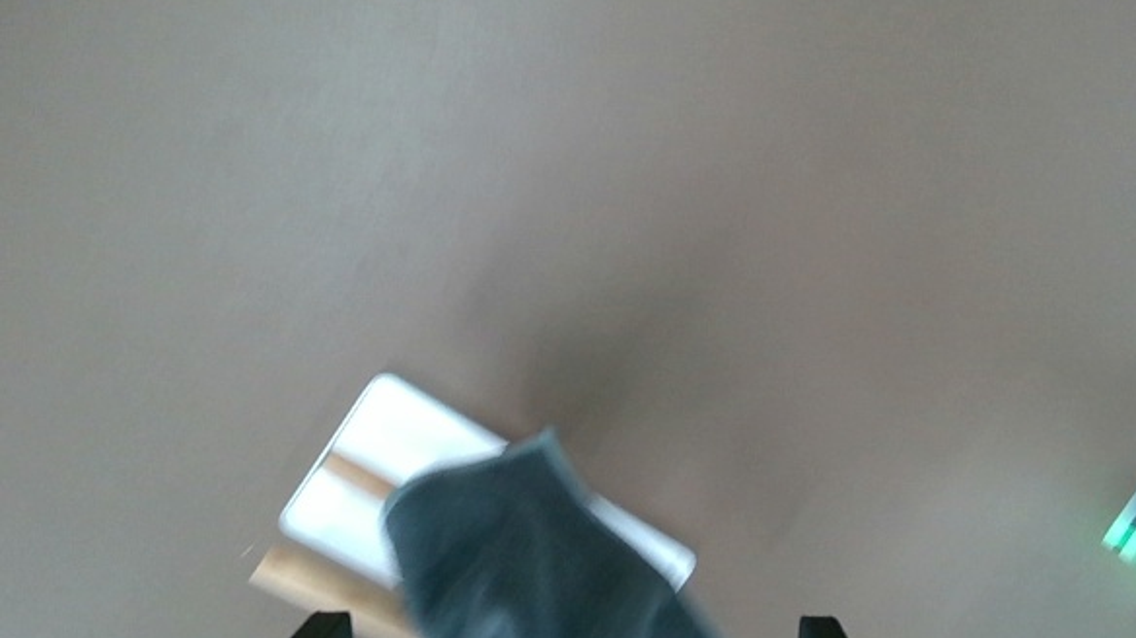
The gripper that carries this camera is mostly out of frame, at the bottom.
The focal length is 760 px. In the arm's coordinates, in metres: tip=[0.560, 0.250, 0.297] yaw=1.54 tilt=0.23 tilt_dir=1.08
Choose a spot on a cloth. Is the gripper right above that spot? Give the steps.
Cloth: at (547, 619)
Where the gripper would land: (507, 357)
Offset right in the picture ≈ 0.006 m
Offset up in the picture ≈ -0.090 m
Picture right, in the arm's axes = (cos(yaw), sin(yaw)) = (cos(1.54), sin(1.54)) = (0.031, 1.000)
Picture up, in the arm's axes = (-sin(yaw), cos(yaw)) = (-1.000, 0.031)
Move = offset right × picture right + offset up × picture up = 0.006 × (0.031, 1.000) + (-0.090) × (-1.000, 0.031) = (0.090, 0.003) m
Target = tip + move = (0.560, 0.250) + (0.090, 0.003) = (0.650, 0.253) m
Length of the move = √(0.090² + 0.003²) = 0.090 m
Lined up (within 0.02 m)? 0.090 ≥ 0.02, so no
